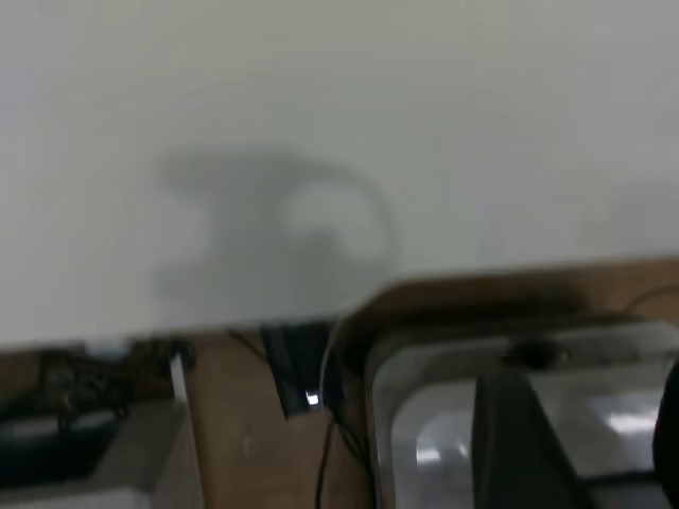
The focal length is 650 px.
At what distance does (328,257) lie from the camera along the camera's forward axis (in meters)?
0.46

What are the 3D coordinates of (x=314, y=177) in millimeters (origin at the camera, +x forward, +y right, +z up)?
(456, -23, 60)

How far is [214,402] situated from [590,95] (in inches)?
42.29

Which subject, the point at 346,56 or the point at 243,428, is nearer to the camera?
the point at 346,56

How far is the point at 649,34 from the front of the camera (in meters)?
0.47

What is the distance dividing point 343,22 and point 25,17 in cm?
20.7

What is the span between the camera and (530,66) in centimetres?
46.2

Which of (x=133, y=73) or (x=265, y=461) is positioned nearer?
(x=133, y=73)

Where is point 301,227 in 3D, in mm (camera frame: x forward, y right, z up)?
(460, -32, 25)

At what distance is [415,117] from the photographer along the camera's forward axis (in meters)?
0.46

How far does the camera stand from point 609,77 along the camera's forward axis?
0.47m

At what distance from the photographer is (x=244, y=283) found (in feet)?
1.51

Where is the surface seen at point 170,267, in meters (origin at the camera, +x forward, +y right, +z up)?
(0.455, -0.123, -0.004)

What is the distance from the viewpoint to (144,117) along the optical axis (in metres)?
0.44

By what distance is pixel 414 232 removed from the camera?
18.43 inches

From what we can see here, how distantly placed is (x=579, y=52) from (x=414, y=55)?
0.12 meters

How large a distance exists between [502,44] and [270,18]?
16.2cm

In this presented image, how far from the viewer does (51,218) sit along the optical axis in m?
0.44

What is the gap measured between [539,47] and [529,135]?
0.200 feet

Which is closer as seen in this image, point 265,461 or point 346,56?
point 346,56

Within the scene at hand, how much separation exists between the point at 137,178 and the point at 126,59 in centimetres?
7.8
